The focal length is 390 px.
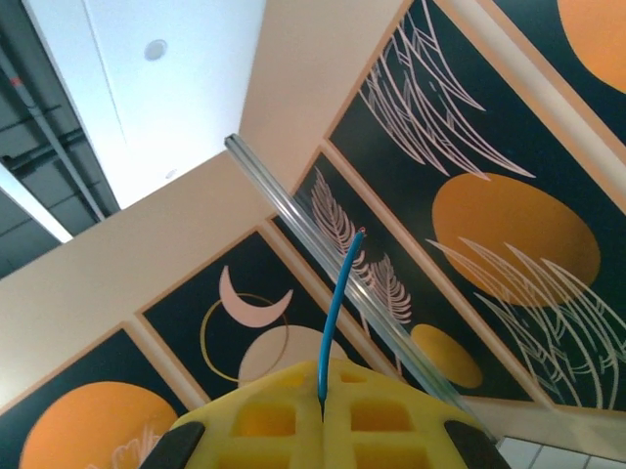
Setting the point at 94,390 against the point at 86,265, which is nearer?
the point at 94,390

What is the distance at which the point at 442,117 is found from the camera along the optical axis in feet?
1.609

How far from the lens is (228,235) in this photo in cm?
88.6

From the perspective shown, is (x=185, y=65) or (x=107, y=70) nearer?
(x=107, y=70)

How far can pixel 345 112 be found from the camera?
2.027 feet

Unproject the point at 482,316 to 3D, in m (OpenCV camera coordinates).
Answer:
(0.294, 0.134, 0.665)

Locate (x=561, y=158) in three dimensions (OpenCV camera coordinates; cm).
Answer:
(26.8, -8.6, 41.1)

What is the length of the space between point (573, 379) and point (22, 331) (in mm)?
952

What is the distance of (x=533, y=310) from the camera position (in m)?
0.570

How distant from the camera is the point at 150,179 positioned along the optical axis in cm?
306.4

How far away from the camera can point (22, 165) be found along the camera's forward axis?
2.272m

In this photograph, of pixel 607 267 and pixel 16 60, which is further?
pixel 16 60

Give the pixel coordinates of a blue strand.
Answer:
[337, 304]

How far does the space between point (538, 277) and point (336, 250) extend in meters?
0.464

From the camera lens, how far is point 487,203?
20.36 inches

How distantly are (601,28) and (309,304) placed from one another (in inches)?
27.81

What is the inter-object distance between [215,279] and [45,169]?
10.203ft

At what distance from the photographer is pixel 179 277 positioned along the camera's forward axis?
826mm
